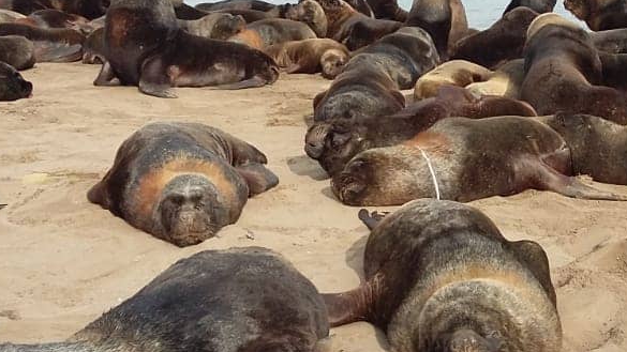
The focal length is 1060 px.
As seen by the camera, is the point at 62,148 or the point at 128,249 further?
the point at 62,148

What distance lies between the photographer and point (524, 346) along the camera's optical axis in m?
4.09

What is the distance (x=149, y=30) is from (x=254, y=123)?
222cm

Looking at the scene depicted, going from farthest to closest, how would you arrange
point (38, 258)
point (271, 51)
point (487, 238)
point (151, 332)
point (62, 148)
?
point (271, 51)
point (62, 148)
point (38, 258)
point (487, 238)
point (151, 332)

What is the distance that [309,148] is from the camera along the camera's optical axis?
694 cm

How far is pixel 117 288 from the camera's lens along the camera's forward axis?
16.5ft

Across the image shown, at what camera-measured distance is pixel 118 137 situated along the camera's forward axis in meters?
8.16

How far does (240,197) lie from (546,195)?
1877mm

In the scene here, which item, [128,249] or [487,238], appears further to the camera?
[128,249]

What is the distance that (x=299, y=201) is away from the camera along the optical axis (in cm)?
645

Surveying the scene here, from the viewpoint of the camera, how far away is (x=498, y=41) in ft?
35.1

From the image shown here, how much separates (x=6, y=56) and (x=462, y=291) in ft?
26.9

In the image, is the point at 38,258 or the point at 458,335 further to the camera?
the point at 38,258

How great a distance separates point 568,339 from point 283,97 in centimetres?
590

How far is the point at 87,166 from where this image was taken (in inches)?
287

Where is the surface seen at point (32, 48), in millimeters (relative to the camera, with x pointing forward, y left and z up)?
(11784, 3017, 1383)

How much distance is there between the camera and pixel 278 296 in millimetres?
3964

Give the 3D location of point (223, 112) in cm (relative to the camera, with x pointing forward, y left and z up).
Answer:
(922, 77, 54)

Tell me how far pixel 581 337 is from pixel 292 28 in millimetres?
8220

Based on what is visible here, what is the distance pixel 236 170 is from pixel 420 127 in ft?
4.51

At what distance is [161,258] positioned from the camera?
5443mm

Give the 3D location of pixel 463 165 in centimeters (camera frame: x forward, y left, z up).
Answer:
(646, -92, 7)

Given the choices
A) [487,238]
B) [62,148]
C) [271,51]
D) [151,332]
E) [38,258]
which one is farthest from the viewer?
[271,51]
